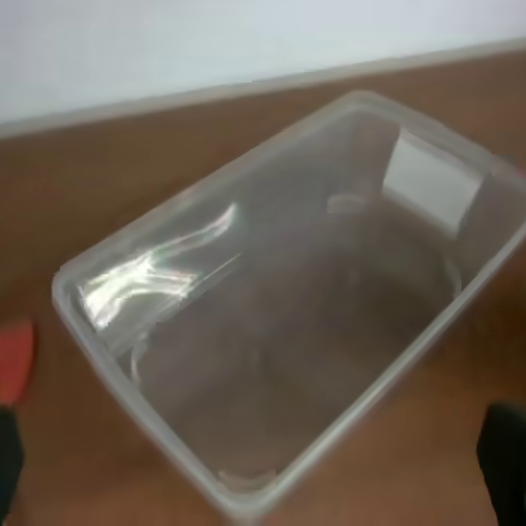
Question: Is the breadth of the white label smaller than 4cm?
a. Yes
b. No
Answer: b.

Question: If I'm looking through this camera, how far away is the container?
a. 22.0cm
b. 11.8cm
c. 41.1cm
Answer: c.

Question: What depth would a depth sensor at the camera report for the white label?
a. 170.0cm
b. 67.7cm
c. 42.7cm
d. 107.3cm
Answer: c.

